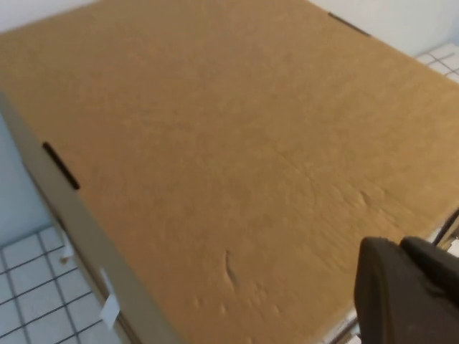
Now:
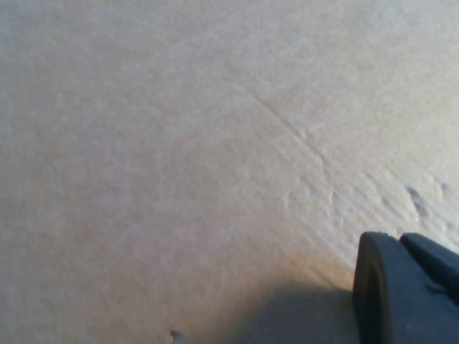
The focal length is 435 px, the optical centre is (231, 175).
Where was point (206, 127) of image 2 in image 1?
[262, 170]
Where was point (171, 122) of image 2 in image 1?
[245, 170]
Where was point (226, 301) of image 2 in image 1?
[266, 242]
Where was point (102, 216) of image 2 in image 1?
[213, 209]
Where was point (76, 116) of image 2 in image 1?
[202, 169]
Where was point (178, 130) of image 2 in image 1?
[248, 172]
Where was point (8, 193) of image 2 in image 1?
[175, 201]
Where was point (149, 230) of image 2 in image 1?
[233, 214]
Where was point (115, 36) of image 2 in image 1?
[220, 133]
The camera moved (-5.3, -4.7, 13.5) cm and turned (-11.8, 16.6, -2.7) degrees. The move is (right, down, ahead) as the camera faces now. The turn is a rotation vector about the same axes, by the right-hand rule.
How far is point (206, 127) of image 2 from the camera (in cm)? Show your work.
In image 1: (262, 170)
Lens distortion: small
Without the rotation = (262, 170) rotated by (11.8, -16.6, 2.7) degrees = (136, 76)
Disparity in x = 136 − 206 = -70 px
Pixels from centre = 136 − 231 = -95 px
Depth = (focal length × move right − pixels from centre × move ahead) ÷ disparity = (435 × (-5.3) − (-95) × 13.5) ÷ (-70) = (-2305.5 − (-1282.5)) ÷ (-70) = -1023 ÷ (-70) = 14.6 cm
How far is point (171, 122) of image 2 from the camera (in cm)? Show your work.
In image 1: (245, 170)
Lens distortion: small
Without the rotation = (245, 170) rotated by (11.8, -16.6, 2.7) degrees = (117, 74)
Disparity in x = 117 − 171 = -54 px
Pixels from centre = 117 − 231 = -114 px
Depth = (focal length × move right − pixels from centre × move ahead) ÷ disparity = (435 × (-5.3) − (-114) × 13.5) ÷ (-54) = (-2305.5 − (-1539)) ÷ (-54) = -766.5 ÷ (-54) = 14.2 cm
